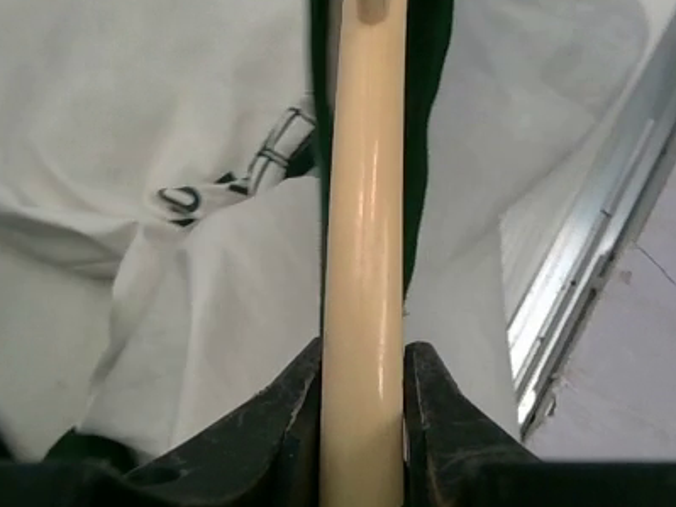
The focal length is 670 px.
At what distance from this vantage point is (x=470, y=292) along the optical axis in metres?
0.39

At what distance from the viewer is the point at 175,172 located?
382 millimetres

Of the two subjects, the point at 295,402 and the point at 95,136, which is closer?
the point at 295,402

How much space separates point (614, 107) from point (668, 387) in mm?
188

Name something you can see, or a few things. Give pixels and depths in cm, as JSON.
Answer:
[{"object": "cream-white panel", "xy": [36, 87], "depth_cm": 37.6}]

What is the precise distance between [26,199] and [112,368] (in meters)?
0.10

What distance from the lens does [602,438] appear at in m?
0.40

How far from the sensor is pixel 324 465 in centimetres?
8.4

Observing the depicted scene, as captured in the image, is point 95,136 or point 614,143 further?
point 614,143

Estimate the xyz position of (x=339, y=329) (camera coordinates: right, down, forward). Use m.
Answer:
(0.000, 0.012, 0.108)

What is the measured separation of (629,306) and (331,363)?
0.36 m

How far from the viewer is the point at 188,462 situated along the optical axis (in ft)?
0.27

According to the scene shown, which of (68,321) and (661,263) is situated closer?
(68,321)

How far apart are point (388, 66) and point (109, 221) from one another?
284 mm

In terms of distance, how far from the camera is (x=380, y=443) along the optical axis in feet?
0.33

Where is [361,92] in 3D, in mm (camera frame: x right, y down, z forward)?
(4, -29, 120)

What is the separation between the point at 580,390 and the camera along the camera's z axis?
403mm

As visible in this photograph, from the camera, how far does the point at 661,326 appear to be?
416 mm
